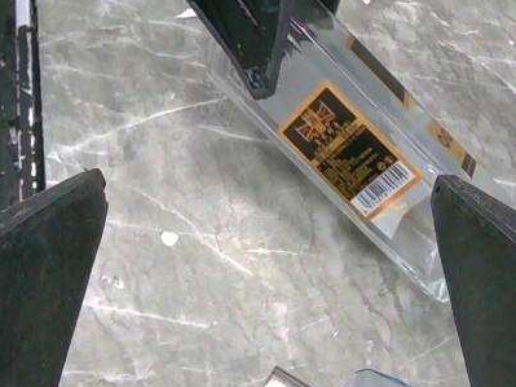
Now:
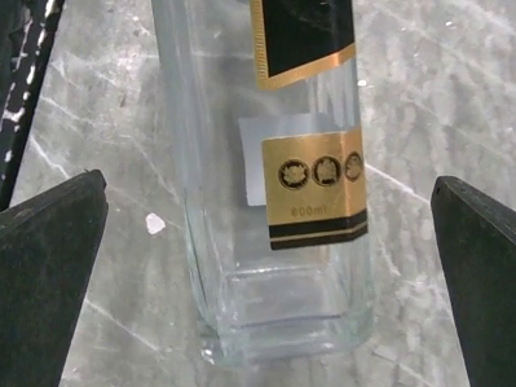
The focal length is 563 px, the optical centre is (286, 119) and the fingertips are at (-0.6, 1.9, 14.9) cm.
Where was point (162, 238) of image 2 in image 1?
[180, 246]
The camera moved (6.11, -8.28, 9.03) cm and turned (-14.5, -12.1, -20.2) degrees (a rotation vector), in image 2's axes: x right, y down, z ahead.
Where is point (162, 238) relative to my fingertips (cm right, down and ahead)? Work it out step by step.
Match in image 1: (180, 246)
Lens distortion: small
Without the rotation = (180, 246) rotated by (14.5, 12.1, 20.2) degrees = (288, 81)
Disparity in y = 81 - 238 = -157 px
Pixels from centre = 81 - 119 = -38 px
Depth = (focal length × move down - pixels from centre × move ahead) / disparity = (563 × (-8.28) - (-38) × 9.03) / (-157) = (-4661.64 - (-343.14)) / (-157) = -4318.5 / (-157) = 27.5 cm
Right of the camera = (x - centre x) × depth / focal length = (162 - 286) × 27.5 / 563 = -6.1 cm
Down from the camera = (y - centre y) × depth / focal length = (238 - 119) × 27.5 / 563 = 5.8 cm
Offset = (right, down, depth) - fingertips = (-6.1, 5.8, 27.5) - (-0.6, 1.9, 14.9) = (-5.5, 3.9, 12.6) cm
Would the fingertips close on that exact spot? no
